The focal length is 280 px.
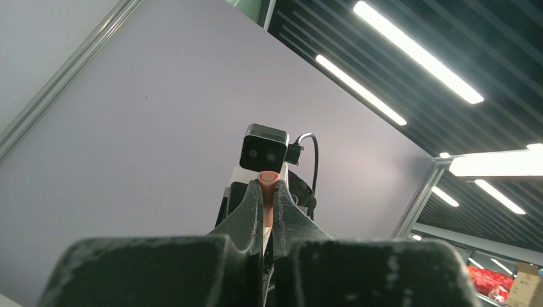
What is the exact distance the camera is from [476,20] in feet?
5.48

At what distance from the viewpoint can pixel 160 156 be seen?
29.65 inches

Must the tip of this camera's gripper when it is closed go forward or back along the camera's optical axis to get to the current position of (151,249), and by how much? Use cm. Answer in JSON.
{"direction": "back", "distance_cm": 11.6}

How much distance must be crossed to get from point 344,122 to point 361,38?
1876 millimetres

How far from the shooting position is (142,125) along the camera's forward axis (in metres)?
0.75

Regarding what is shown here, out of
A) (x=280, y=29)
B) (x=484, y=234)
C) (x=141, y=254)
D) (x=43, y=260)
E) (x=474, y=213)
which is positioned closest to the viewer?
(x=141, y=254)

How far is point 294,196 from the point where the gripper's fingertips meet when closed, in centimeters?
18.0

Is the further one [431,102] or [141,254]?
[431,102]

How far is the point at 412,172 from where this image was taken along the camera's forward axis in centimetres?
87.9

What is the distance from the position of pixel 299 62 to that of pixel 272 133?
2.110ft

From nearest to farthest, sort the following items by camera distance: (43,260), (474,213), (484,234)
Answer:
(43,260) → (474,213) → (484,234)

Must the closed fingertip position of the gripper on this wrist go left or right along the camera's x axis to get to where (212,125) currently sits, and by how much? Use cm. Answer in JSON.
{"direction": "left", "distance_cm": 17.1}

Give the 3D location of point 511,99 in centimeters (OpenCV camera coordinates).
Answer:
(172.7, -39.8, 196.8)

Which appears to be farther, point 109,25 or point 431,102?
point 431,102

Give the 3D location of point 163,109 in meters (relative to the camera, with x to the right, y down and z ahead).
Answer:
(-0.304, -0.125, 0.763)

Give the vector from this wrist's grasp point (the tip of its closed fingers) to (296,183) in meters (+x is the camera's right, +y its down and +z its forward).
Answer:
(0.030, 0.018, 0.182)

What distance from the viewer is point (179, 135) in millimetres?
765

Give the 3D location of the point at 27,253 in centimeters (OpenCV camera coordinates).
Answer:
(-60.9, 24.6, 67.8)

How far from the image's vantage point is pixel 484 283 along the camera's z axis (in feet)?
11.66

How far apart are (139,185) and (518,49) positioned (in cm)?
217.9

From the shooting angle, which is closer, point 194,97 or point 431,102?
point 194,97

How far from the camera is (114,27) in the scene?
0.75 m

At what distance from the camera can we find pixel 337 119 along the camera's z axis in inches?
33.34

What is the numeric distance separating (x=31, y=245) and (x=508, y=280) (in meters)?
4.64

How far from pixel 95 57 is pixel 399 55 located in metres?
2.22

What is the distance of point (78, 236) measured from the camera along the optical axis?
702mm

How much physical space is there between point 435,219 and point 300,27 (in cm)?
399.1
